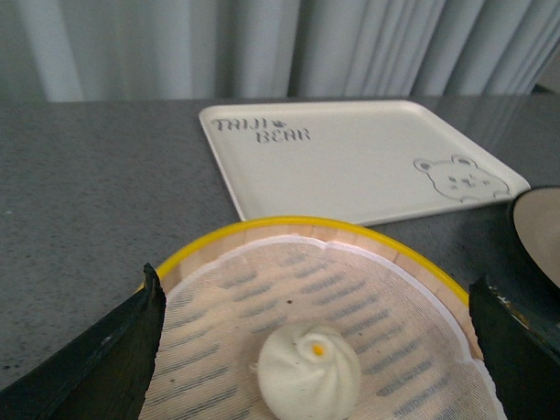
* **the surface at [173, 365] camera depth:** 8 in
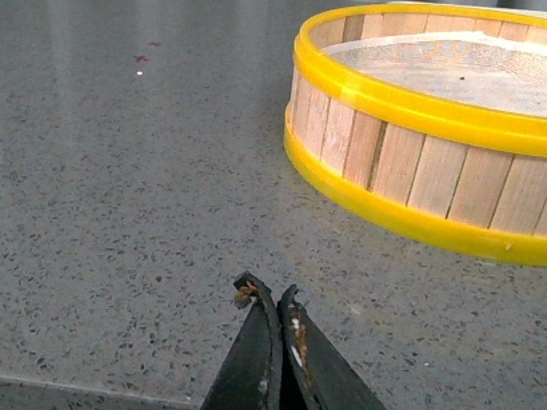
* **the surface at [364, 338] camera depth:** 8 in
